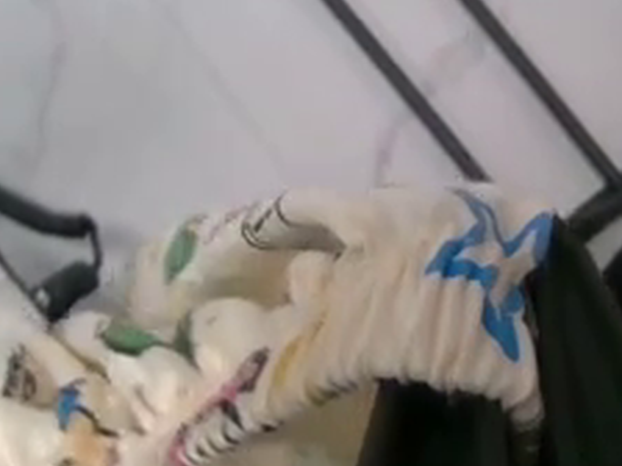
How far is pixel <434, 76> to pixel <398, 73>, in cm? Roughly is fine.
4 cm

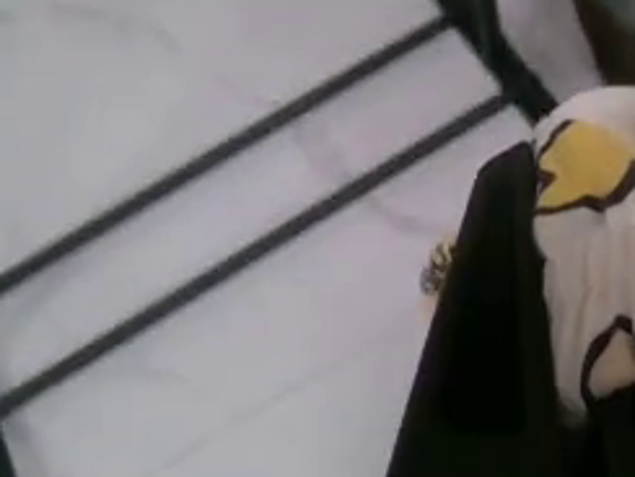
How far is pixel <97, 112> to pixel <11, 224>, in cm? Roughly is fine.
17 cm

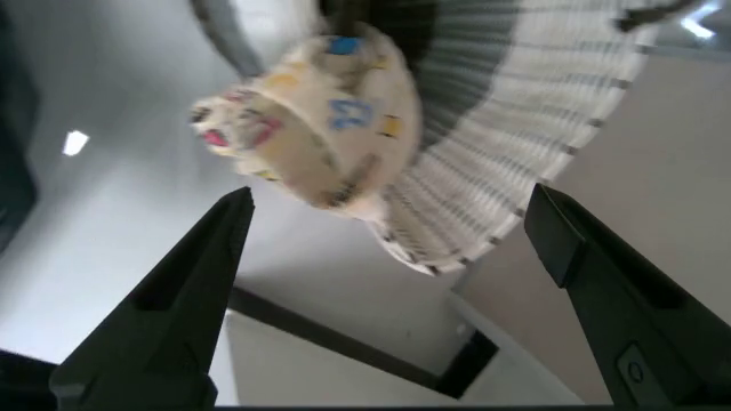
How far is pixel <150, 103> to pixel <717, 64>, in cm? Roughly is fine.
114 cm

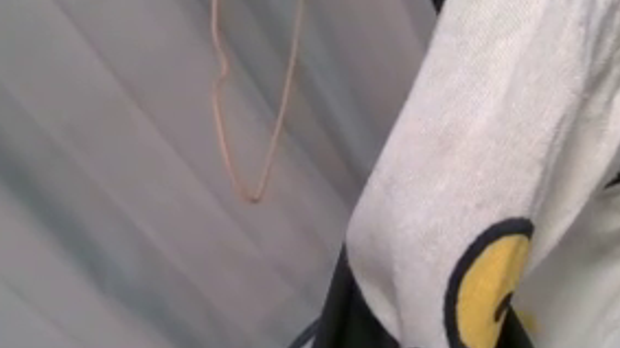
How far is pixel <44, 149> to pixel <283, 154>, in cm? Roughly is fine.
47 cm

